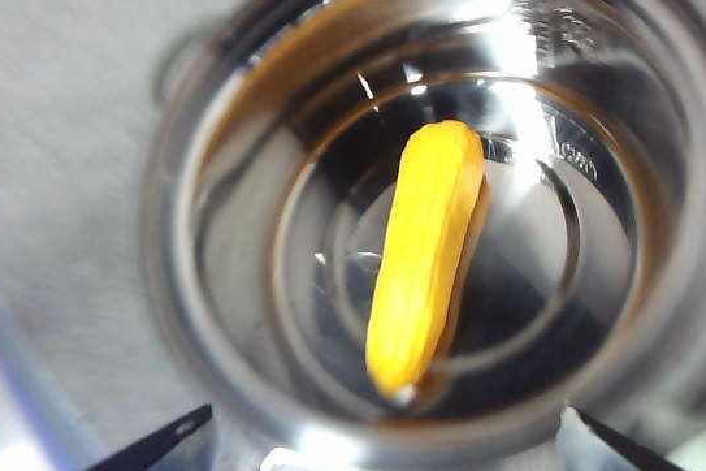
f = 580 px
Approach-axis distance from fingertips to the corn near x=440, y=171, please. Report lengths in mm.
170 mm.

The gripper must shift which way to line up with the corn, left or right?
Right.

For alignment with the corn, how much vertical motion in the tool frame does the gripper need in mm?
Up 33 mm.

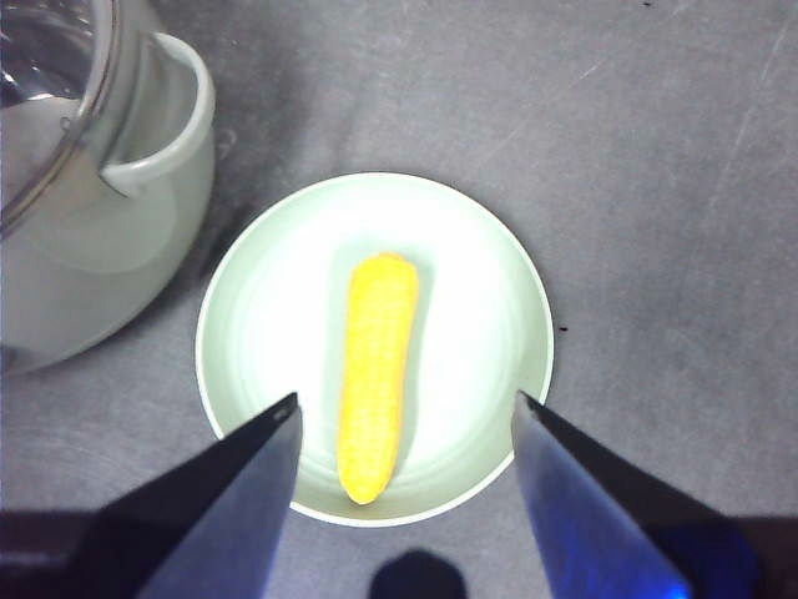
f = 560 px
Approach-axis distance from fingertips to the corn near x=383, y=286, please. Report lengths in mm.
181 mm.

The gripper must shift which way to line up with the corn, left or right?
Left.

For alignment with the lid near x=54, y=40, how much vertical motion in the tool frame does the gripper need in mm?
Up 93 mm.

